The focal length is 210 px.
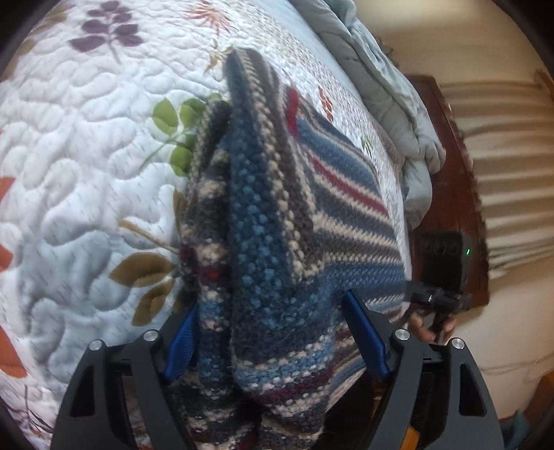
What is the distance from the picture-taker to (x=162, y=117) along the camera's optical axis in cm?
10.4

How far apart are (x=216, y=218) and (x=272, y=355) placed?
5.8cm

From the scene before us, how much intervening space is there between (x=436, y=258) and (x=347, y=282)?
22.9 cm

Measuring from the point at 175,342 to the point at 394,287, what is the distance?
16.2cm

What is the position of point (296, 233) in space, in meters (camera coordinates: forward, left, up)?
(0.077, -0.007, 0.001)

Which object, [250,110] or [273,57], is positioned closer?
[250,110]

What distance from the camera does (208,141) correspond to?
0.388 ft

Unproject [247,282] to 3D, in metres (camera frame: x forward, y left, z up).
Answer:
(0.075, 0.011, -0.017)

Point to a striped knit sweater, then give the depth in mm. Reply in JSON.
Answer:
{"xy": [263, 225], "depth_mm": 76}

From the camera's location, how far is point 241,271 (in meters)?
0.075

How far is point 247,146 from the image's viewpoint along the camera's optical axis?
0.262ft

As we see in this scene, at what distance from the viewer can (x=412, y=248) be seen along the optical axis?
1.060m

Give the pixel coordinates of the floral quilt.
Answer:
(87, 156)

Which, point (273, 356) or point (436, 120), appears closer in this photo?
point (273, 356)

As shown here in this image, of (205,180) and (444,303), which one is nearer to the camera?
(205,180)

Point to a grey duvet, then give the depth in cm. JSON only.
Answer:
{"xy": [381, 87], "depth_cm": 60.4}

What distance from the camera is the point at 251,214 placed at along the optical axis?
0.251ft

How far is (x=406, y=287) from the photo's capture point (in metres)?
0.175

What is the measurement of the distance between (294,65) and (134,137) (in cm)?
33.1

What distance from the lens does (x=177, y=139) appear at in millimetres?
113
